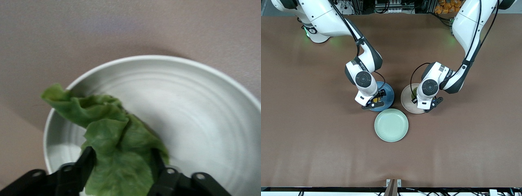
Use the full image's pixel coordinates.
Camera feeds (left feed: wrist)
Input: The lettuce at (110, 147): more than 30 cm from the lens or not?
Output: No.
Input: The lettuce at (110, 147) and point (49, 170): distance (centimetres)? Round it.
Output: About 7 cm.
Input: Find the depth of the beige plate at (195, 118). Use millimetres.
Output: Roughly 133 mm from the viewpoint.
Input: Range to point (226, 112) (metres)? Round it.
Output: Somewhere near 0.12 m.
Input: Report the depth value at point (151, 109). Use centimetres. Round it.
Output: 14 cm or so.
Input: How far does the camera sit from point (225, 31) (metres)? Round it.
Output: Maybe 0.12 m.
